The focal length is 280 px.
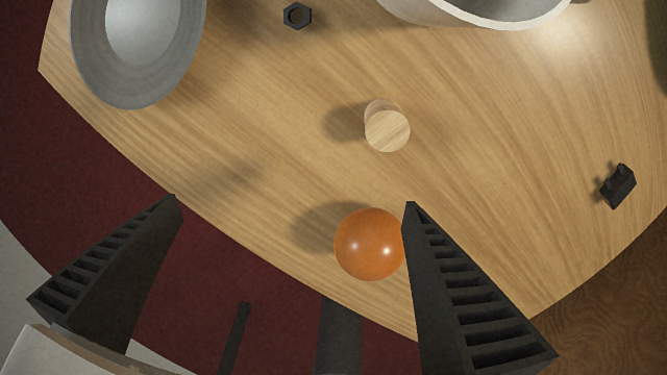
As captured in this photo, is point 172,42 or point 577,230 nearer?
point 172,42

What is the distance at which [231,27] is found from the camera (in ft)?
0.516

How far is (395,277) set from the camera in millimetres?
271

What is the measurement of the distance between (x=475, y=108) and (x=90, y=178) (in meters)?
2.030

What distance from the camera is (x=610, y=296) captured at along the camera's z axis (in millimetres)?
272

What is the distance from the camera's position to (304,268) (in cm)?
27.2

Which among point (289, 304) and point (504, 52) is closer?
point (504, 52)

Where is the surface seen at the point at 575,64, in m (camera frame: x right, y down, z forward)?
(0.185, -0.094, 0.142)

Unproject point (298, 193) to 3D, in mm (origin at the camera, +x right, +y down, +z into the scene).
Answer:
(-28, 5, 224)

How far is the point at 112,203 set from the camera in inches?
55.87

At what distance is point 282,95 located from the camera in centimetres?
18.2

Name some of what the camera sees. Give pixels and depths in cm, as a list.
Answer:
- plate (134, 47): 15.9 cm
- nut (289, 13): 14.6 cm
- charger (618, 185): 17.3 cm
- ball (369, 244): 18.2 cm
- cylinder (386, 125): 15.8 cm

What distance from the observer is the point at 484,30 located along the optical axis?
14.5 cm

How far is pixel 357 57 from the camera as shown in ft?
0.541

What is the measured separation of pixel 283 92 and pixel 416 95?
89mm

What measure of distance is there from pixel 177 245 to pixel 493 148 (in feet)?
5.851

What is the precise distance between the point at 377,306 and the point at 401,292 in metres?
0.038

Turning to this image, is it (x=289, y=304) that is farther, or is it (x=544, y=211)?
(x=289, y=304)
